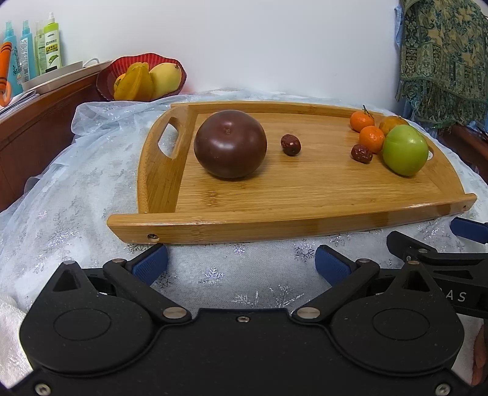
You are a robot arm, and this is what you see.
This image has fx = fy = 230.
Right or left: which way would the red bowl located at (x=105, y=79) need to move to be horizontally centred in the frame? Answer in JSON.
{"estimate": "right"}
which direction does the orange fruit located at (x=361, y=118) have to move sideways to be centered in the pic? Answer in JSON.
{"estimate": "left"}
Taking the red bowl located at (x=105, y=79) as the fixed target, in which direction, right or left, must the dark purple fruit located at (x=231, y=145) travel within the frame? Answer in JSON.
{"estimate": "left"}
In the photo, is the red bowl located at (x=105, y=79) right or left of the green fruit located at (x=405, y=149)? Answer in JSON.
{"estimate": "left"}
Does the width of the dark purple fruit located at (x=231, y=145) exceed 3 cm? Answer in JSON.
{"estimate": true}
When the green fruit located at (x=405, y=149) is moved over to the orange fruit located at (x=361, y=118), does it end up farther from the camera or closer to it? Answer in JSON.
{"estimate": "farther"}
